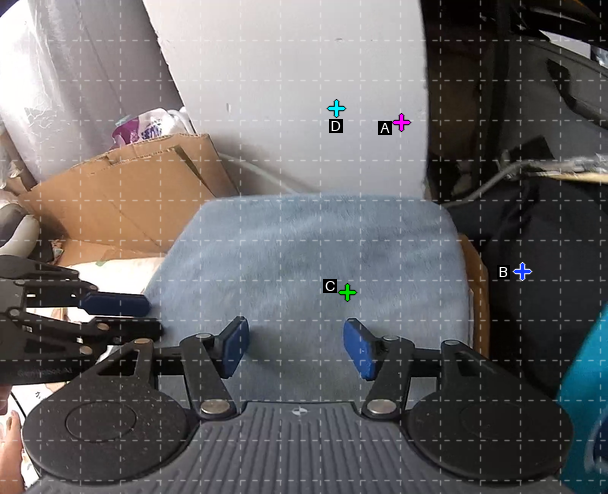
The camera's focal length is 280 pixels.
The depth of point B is 19.0 centimeters.
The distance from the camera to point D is 21.8 centimeters.
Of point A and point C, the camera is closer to point C.
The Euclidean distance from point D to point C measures 16.5 centimeters.
